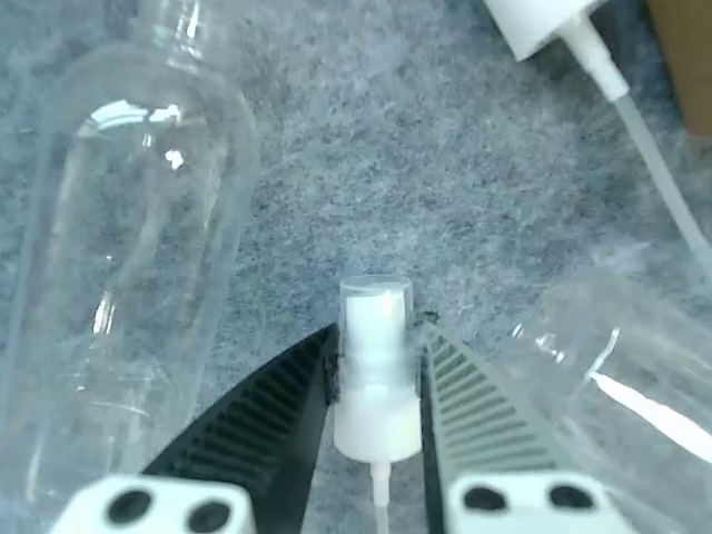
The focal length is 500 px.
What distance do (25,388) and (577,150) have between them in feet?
0.512

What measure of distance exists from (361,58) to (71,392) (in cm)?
11.6

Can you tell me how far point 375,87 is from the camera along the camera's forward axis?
0.117 meters

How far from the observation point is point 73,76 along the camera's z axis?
120 millimetres

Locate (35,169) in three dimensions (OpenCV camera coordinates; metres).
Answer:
(-0.080, -0.024, 0.125)

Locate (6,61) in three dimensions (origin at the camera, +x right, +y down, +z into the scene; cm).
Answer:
(-8.4, -4.9, 12.0)

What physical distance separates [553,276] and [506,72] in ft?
0.163

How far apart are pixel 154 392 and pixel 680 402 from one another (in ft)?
0.452

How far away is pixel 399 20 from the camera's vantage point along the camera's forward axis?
0.370 ft

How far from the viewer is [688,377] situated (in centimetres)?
12.7

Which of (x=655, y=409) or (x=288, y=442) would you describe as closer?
(x=288, y=442)

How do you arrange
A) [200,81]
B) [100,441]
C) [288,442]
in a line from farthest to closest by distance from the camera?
[100,441] → [200,81] → [288,442]

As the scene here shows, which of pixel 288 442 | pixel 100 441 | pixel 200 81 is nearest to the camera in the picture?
pixel 288 442

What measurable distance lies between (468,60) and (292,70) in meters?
0.040

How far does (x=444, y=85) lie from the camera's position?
0.115 meters

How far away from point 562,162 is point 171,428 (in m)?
0.122

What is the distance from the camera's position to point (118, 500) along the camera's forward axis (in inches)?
2.98

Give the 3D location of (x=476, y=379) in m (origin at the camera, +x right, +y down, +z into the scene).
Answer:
(0.025, 0.024, 0.105)

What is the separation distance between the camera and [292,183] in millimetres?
122

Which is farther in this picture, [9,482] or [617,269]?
[9,482]

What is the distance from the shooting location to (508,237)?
0.123m

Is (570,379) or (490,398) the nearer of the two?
(490,398)

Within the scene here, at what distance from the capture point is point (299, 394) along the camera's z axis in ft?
0.349
